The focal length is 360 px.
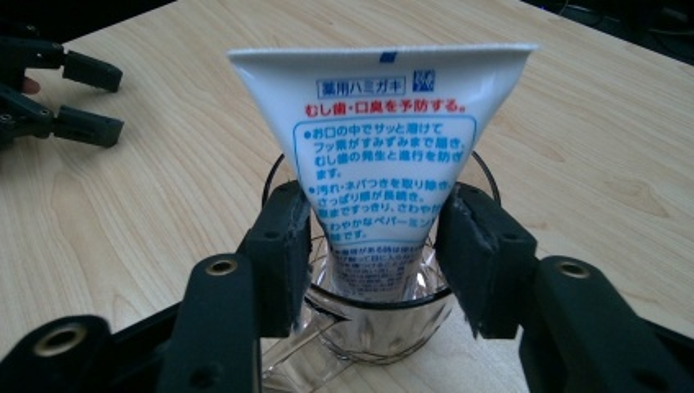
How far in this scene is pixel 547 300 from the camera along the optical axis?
0.064 metres

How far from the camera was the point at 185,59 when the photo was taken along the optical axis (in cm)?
34.5

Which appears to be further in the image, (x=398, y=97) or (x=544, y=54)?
(x=544, y=54)

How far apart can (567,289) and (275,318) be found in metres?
0.057

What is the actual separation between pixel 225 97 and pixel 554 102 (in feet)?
0.897

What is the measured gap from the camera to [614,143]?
257mm

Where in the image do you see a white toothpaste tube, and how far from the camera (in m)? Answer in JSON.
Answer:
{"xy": [385, 130], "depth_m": 0.068}

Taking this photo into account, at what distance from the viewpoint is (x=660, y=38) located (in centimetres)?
136.3

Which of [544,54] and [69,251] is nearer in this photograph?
[69,251]

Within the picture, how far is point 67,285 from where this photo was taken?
0.690 ft

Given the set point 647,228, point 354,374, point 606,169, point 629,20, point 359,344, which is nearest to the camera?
point 359,344

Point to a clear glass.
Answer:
(385, 326)

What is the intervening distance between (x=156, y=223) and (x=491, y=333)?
0.222m

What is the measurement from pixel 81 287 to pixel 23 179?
118mm

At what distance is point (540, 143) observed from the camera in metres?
0.260

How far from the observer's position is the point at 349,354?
0.541 ft

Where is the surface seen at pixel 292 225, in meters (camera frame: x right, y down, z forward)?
(-0.012, 0.006, 0.079)

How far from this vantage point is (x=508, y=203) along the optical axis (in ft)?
0.755

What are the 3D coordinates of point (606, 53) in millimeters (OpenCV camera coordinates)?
(236, -130, 321)
